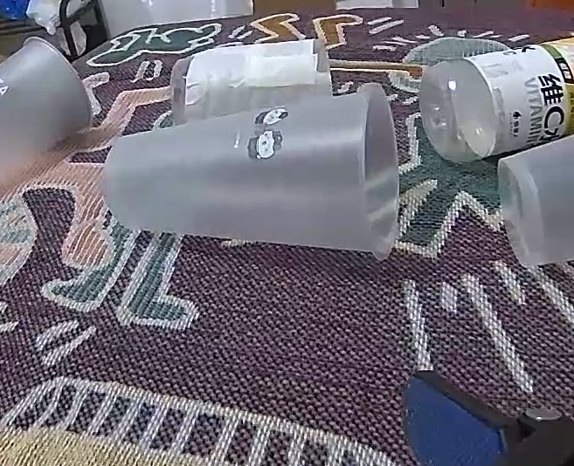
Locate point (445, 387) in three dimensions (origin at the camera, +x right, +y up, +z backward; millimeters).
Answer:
(31, -30, -123)

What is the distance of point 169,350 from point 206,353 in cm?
1.8

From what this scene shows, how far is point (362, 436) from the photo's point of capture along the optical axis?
25.1 cm

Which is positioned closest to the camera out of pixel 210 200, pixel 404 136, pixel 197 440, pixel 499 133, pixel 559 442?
pixel 559 442

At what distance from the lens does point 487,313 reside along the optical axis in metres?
0.29

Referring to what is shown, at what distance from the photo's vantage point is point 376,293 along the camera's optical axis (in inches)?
12.45

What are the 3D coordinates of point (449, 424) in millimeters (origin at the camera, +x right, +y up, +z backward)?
(31, -35, -115)

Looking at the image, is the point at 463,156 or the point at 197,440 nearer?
the point at 197,440

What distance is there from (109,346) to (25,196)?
16.9 cm

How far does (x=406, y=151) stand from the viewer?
1.359ft

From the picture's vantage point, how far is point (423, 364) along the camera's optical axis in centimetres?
27.7

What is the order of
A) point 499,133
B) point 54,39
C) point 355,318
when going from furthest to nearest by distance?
point 54,39
point 499,133
point 355,318

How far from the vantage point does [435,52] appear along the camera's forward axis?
51.8 centimetres

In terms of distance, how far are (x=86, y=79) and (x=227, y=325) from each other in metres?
0.37

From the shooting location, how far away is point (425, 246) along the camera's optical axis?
340 mm

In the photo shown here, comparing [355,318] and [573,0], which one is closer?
[355,318]

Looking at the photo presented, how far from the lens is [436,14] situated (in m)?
0.60

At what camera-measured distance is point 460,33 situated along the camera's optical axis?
1.819 ft

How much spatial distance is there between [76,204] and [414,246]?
21.6 cm

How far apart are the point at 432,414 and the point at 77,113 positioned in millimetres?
398

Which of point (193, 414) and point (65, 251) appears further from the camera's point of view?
point (65, 251)

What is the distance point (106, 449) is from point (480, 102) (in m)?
0.27

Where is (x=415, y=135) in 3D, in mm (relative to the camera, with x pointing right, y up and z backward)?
(87, 64, -428)
